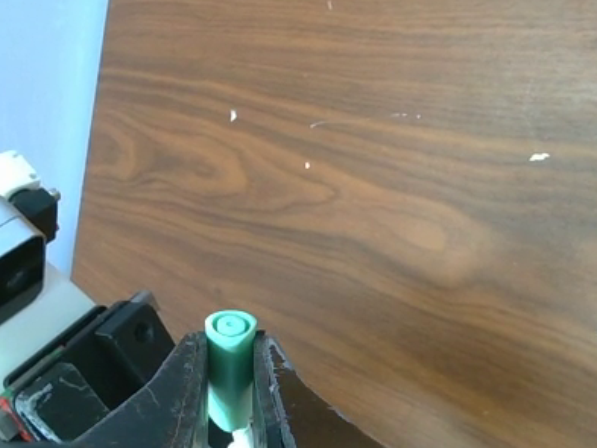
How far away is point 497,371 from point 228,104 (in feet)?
0.906

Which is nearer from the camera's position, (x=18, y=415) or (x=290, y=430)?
(x=290, y=430)

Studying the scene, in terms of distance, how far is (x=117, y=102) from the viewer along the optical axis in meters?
0.581

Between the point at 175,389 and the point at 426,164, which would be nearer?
the point at 175,389

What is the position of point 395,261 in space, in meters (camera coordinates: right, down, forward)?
(0.057, 0.023, 0.360)

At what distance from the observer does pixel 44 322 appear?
21.4 cm

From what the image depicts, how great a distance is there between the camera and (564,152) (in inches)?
11.83

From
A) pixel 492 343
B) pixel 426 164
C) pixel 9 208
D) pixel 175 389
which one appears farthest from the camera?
pixel 426 164

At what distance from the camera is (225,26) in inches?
18.63

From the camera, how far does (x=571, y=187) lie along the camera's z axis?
0.297 metres

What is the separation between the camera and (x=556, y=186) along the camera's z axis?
0.302 metres

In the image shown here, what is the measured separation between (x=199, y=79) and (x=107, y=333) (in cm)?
32.4

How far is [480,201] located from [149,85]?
0.335 m

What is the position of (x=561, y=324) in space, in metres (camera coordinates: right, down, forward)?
(0.125, 0.049, 0.296)

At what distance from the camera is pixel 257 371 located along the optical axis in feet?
0.387

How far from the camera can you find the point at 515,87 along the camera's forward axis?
0.318 m

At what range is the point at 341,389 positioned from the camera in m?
0.383

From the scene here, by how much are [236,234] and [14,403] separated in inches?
10.92

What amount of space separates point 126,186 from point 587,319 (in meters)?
0.416

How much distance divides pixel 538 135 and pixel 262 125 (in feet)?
0.649

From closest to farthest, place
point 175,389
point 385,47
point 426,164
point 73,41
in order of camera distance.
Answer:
1. point 175,389
2. point 426,164
3. point 385,47
4. point 73,41

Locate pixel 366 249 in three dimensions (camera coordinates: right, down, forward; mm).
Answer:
(41, 16, 374)
